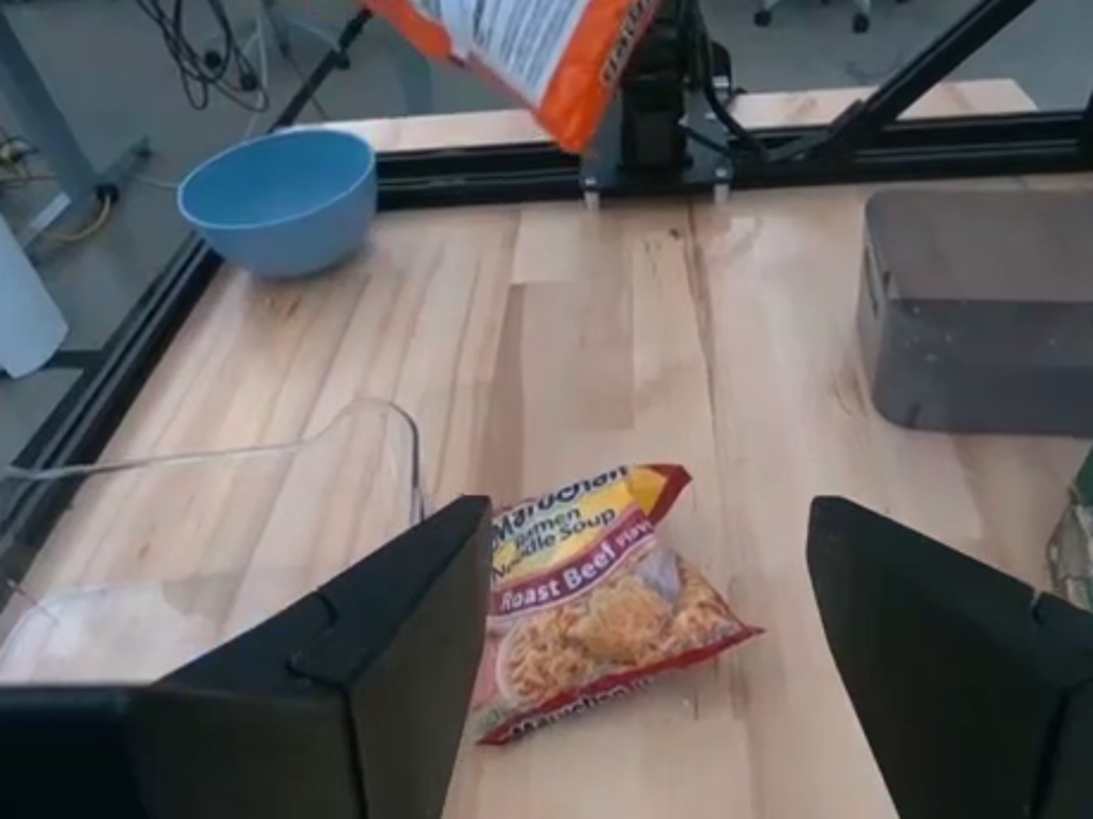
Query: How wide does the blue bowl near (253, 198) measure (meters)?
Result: Looks like 0.143 meters.
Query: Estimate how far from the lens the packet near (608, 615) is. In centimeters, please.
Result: 32.7 centimeters or so.
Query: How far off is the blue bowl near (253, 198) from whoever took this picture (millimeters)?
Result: Depth: 613 millimeters.
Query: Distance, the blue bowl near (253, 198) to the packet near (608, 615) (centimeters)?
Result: About 47.0 centimeters.
